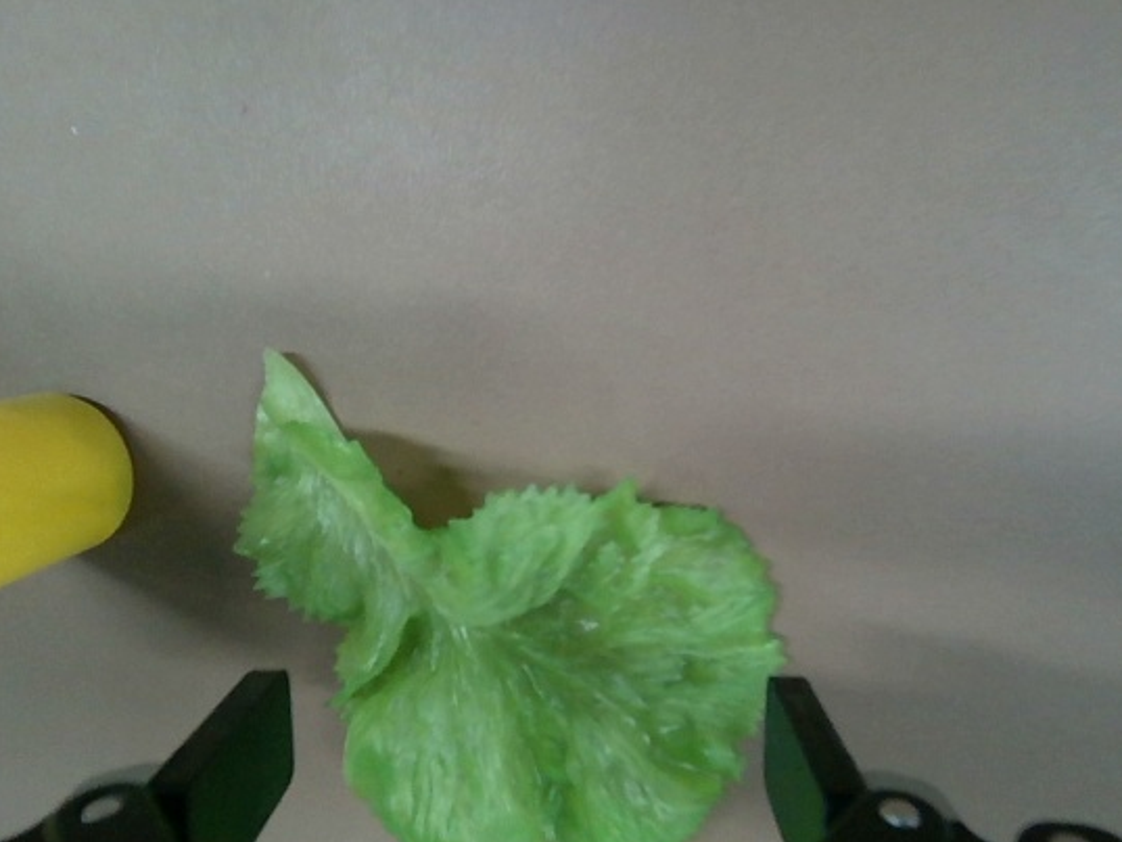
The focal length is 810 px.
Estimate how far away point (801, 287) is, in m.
0.202
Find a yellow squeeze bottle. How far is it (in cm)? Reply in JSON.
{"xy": [7, 502], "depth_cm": 19.1}
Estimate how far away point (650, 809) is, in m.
0.215
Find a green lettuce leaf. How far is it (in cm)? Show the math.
Position in the image: (542, 688)
Edge pixels: (256, 577), (741, 753)
Size in the image = sqrt((741 - 256)^2 + (753 - 577)^2) = 516 px
Real size ≈ 14.1 cm
Distance = focal length * real size / size in the image = 810 * 14.1 / 516 = 22.1 cm
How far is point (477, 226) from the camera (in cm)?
21.1
